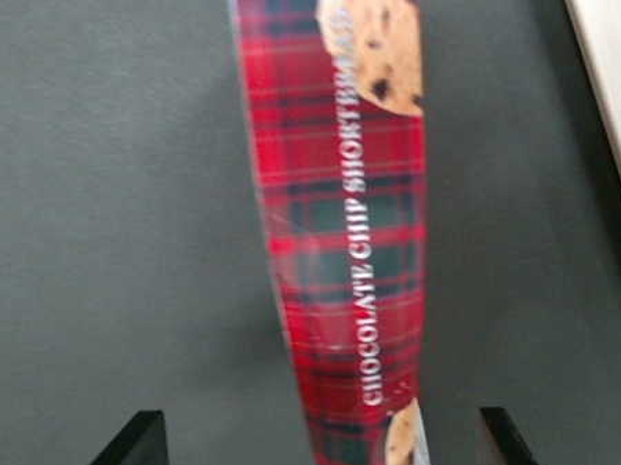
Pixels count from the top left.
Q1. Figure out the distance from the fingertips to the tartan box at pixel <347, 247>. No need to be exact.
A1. 7 centimeters

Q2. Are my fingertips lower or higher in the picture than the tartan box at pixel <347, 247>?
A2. lower

